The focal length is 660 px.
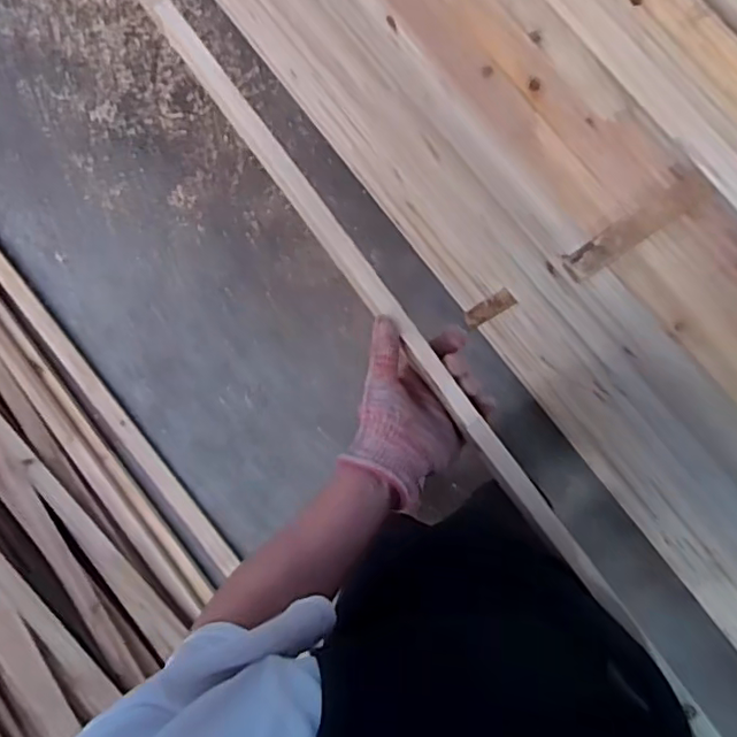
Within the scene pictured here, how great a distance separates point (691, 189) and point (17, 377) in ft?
4.534

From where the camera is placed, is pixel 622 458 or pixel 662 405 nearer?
pixel 662 405

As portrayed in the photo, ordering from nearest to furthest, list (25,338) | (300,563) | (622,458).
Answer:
(300,563) < (622,458) < (25,338)

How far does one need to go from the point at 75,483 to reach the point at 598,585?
1201 millimetres

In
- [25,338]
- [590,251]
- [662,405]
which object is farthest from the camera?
[25,338]

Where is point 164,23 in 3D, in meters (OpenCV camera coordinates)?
(-0.186, -0.315, 0.605)

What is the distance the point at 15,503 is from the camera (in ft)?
4.523

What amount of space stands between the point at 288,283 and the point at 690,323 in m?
1.023

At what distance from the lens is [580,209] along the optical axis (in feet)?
1.967

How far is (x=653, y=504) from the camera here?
1.038 meters

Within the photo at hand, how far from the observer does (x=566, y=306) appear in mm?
760

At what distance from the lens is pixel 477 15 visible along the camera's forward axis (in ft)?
2.079

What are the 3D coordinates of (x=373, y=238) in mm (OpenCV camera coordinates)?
(10, -280, 1425)

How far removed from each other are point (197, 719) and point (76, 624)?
1.206 m

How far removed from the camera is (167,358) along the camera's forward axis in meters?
1.484

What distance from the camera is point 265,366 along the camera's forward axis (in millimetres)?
1467

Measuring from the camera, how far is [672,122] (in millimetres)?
576

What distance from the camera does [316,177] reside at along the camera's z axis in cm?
149.8

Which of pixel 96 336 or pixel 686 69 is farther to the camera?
pixel 96 336

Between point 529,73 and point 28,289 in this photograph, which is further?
point 28,289

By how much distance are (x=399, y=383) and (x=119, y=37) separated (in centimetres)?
143.9

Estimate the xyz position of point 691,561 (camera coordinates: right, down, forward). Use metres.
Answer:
(0.519, 0.310, 1.064)

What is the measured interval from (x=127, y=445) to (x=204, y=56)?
103.9 centimetres
